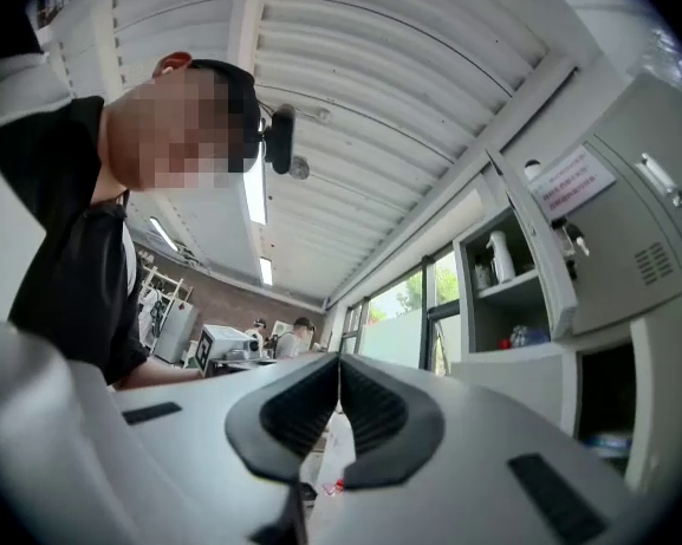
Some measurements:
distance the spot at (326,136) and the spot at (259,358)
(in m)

Roughly 1.697 m.

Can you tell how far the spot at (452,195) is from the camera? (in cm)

Its depth is about 133.7 cm.

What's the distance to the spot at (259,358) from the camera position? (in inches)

Roughly 10.8 in from the viewpoint.

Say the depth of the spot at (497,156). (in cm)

92.2 cm, roughly.

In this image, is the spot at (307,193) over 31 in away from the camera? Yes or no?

Yes

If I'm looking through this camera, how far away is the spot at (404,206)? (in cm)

I'd say 181.6 cm.

